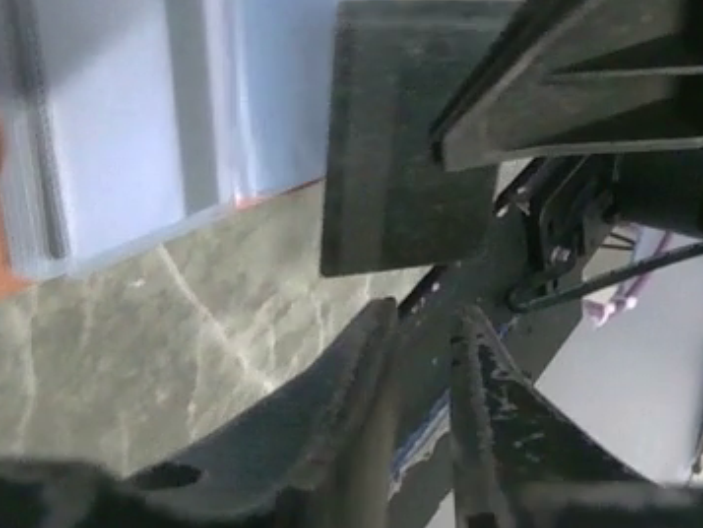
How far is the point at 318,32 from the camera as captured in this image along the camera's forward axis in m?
0.260

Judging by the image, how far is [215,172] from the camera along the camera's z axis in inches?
9.41

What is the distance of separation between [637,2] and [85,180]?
0.148 meters

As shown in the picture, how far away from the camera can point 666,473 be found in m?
0.808

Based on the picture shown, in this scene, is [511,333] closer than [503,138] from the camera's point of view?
No

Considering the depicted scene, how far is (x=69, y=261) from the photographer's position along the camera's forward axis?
8.17 inches

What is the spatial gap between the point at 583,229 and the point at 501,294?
0.071 meters

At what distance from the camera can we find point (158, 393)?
26.3 cm

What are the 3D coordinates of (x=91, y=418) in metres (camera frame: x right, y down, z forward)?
(-0.070, 0.042, 0.246)

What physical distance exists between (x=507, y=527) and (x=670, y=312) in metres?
0.697

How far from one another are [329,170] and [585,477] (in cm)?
16.9

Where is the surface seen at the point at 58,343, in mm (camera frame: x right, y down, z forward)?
(-74, 20, 231)

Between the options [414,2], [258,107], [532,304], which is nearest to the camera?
[414,2]

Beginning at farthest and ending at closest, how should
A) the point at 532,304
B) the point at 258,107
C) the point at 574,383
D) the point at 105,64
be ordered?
the point at 574,383 → the point at 532,304 → the point at 258,107 → the point at 105,64

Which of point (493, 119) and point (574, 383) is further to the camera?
point (574, 383)

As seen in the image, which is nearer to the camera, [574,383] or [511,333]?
[511,333]

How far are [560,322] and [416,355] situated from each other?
0.140m

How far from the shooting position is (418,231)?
0.829ft

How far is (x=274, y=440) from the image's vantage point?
3.48 inches

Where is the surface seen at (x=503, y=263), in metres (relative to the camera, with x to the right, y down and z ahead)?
(0.075, -0.001, 0.413)

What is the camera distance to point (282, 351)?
30.2 centimetres

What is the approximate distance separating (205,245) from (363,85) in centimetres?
7.3

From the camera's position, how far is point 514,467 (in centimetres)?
7.8
